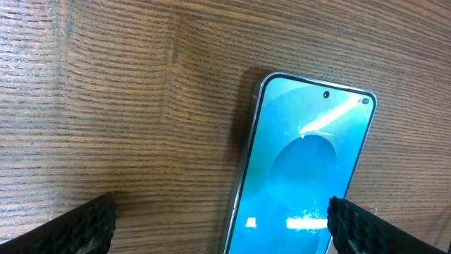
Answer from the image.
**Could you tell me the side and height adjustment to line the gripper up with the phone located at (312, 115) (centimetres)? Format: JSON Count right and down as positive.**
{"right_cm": 4.3, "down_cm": -2.9}

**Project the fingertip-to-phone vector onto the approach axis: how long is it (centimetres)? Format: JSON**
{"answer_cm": 3.2}

